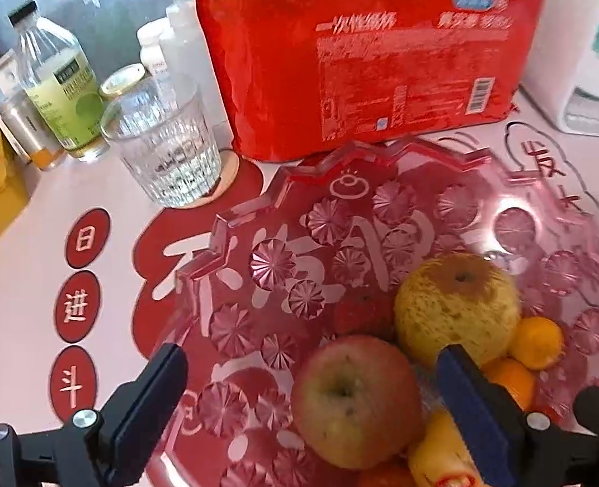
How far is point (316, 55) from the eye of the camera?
200mm

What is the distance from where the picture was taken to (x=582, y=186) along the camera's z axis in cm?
25.6

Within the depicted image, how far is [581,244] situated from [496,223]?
0.202 ft

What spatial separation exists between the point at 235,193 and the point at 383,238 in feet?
0.435

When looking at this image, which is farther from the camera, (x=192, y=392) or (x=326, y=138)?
(x=326, y=138)

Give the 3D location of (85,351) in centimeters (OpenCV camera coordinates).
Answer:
(-16.7, 8.2, 22.1)

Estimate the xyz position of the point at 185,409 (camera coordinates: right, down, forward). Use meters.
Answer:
(-0.054, 0.076, 0.140)

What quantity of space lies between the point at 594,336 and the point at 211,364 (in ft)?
0.741

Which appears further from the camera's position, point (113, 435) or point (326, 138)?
point (326, 138)

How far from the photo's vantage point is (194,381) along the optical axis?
151 mm

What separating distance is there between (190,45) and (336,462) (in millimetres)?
308

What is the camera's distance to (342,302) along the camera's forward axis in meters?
0.210

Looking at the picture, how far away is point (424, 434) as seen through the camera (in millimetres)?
139

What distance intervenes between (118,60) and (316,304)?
1.154ft

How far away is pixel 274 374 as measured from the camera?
0.596 feet

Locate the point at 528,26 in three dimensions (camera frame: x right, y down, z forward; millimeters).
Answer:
(191, -186, 199)

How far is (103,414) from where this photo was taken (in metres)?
0.070

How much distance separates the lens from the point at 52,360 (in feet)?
0.716

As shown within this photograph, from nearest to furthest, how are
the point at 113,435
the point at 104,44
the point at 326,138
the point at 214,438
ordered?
the point at 113,435, the point at 214,438, the point at 326,138, the point at 104,44

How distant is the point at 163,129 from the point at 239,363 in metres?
0.167

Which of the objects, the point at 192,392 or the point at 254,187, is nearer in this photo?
the point at 192,392

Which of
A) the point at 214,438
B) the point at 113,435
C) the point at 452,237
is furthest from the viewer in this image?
the point at 452,237

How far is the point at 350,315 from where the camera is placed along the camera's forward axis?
205mm
